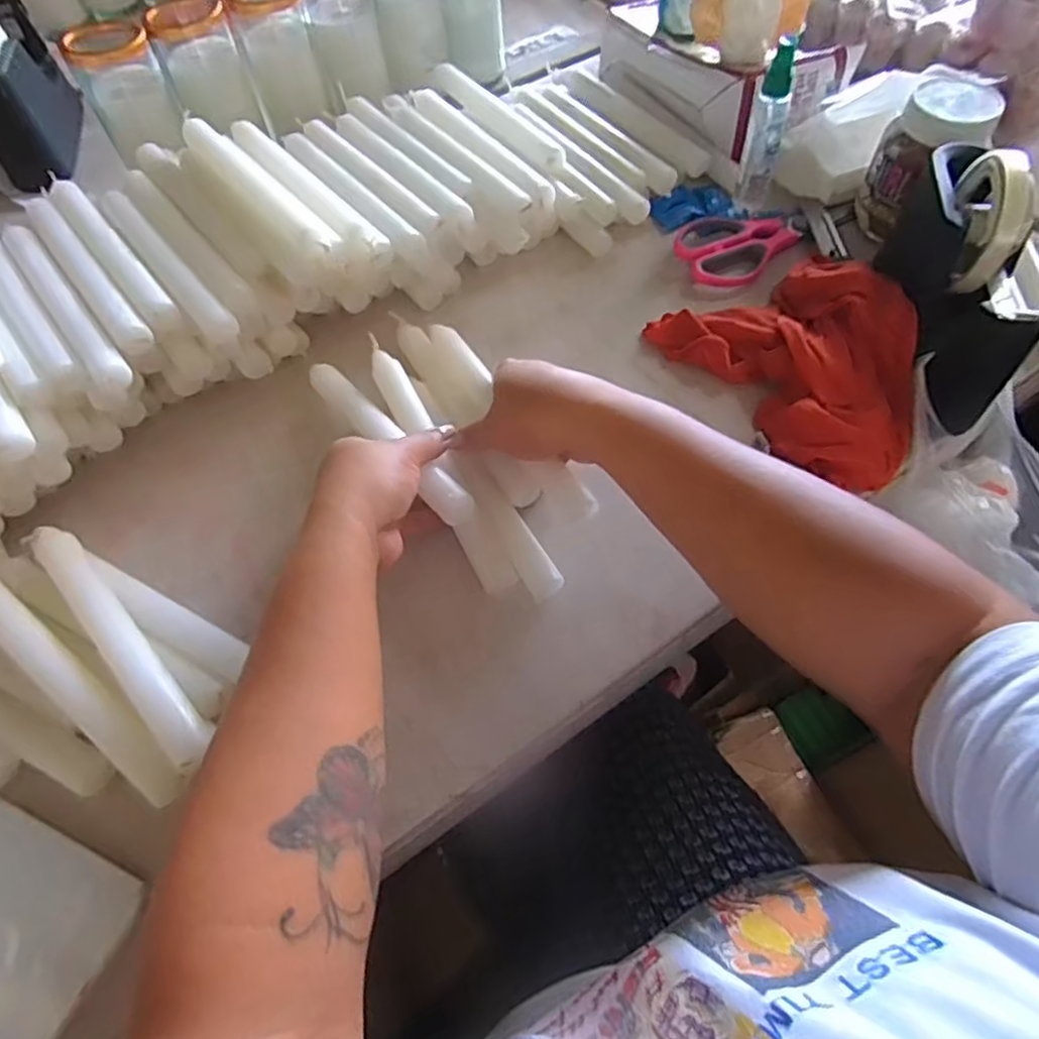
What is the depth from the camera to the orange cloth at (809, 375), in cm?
46.8
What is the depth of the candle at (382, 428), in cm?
44.7
